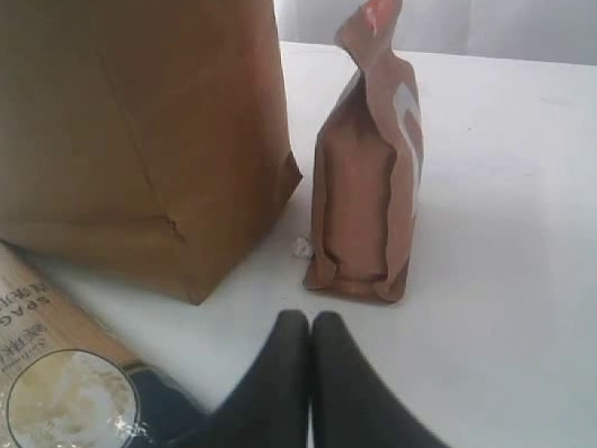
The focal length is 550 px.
lens-to-pixel x=142, y=44 distance:
25.2 cm
distance from camera to pixel x=135, y=131:
27.3 cm
pixel x=167, y=106 range from camera:
27.5 cm
spatial distance pixel x=421, y=221 to pixel x=142, y=44:
25.7 cm
estimated depth of pixel x=56, y=324:
32.3 cm
closer to camera (pixel x=421, y=221 vs pixel x=334, y=256):
Pixel x=334, y=256
range to pixel x=189, y=297:
35.9 cm
pixel x=135, y=131 to pixel x=167, y=106 straight line:
2.0 cm
